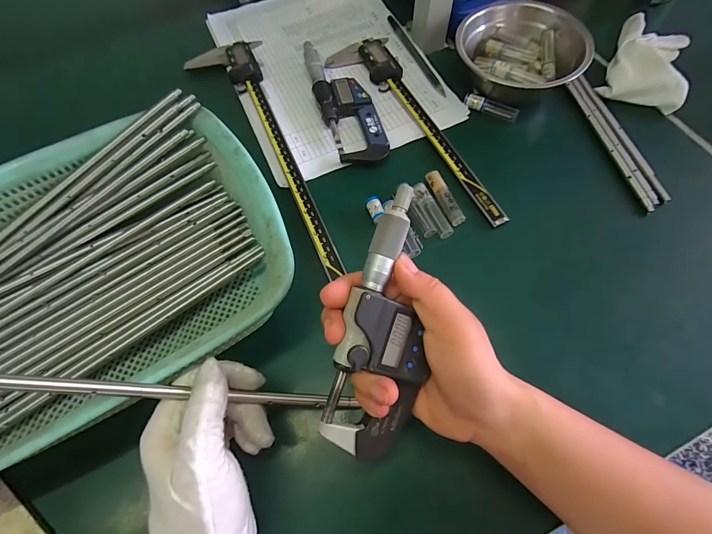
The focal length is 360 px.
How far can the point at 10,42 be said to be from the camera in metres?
0.57

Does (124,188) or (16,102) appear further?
(16,102)

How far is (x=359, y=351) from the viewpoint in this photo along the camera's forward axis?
0.20m

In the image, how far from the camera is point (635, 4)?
44.8cm

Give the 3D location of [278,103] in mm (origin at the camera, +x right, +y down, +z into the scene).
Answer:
(-85, -180, 400)

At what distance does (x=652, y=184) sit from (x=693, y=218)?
0.04 m

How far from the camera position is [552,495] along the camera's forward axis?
21.4 cm

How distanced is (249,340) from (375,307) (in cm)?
14.6

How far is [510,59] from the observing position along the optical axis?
392 mm

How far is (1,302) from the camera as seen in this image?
0.950ft

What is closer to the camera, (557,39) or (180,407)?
(180,407)

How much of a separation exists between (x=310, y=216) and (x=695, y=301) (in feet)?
1.12

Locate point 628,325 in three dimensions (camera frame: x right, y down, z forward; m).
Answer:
(0.238, 0.052, 0.318)

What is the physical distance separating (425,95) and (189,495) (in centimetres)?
40.2

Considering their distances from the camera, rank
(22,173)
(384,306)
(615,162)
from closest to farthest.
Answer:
(384,306) < (22,173) < (615,162)

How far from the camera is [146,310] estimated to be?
29.1 centimetres

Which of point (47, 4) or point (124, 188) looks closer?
point (124, 188)

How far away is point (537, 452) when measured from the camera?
20.2 centimetres

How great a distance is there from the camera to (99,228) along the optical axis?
31.1cm

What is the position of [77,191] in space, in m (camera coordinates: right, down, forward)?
(-0.231, -0.062, 0.301)

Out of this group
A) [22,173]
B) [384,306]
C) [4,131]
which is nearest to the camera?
[384,306]

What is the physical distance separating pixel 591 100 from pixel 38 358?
0.55 metres

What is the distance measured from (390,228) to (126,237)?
9.42 inches
